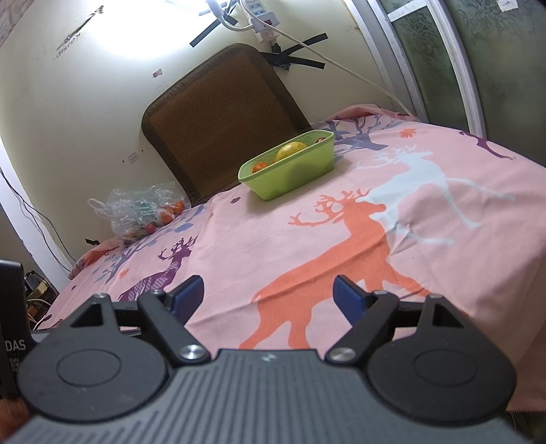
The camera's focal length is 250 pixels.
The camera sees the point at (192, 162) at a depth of 0.664 m.
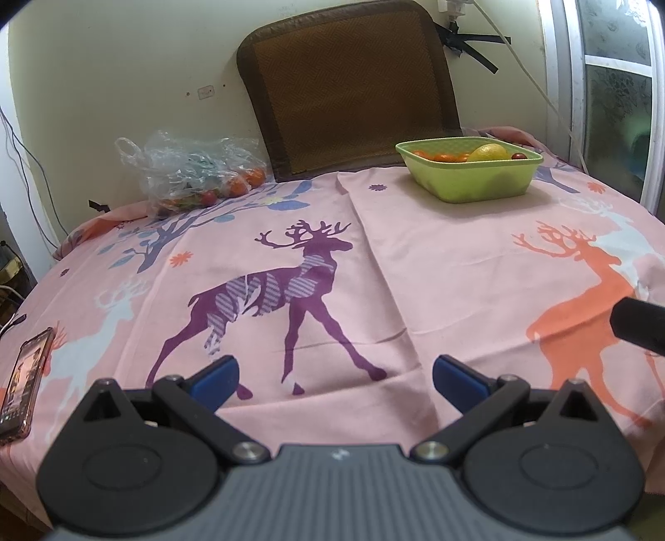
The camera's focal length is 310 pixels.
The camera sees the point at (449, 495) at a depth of 0.045 m.
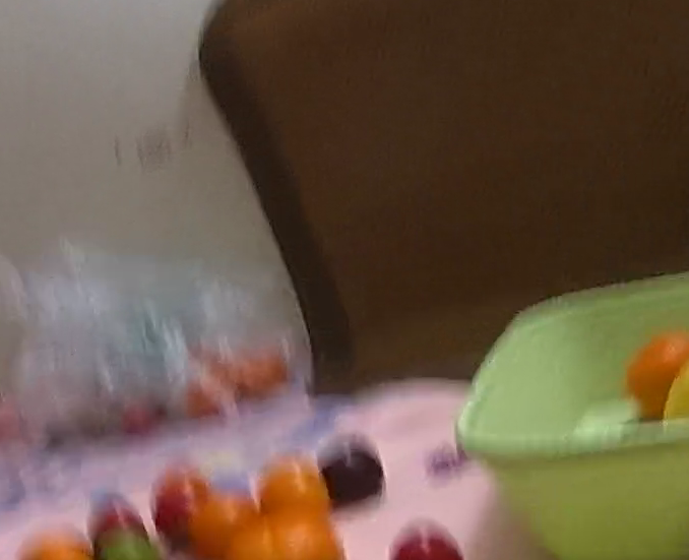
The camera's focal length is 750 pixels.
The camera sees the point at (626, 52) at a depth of 0.424 m.
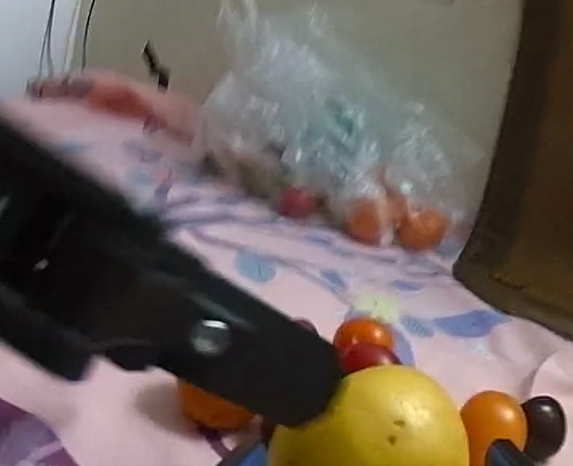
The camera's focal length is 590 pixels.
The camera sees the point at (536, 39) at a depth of 0.423 m.
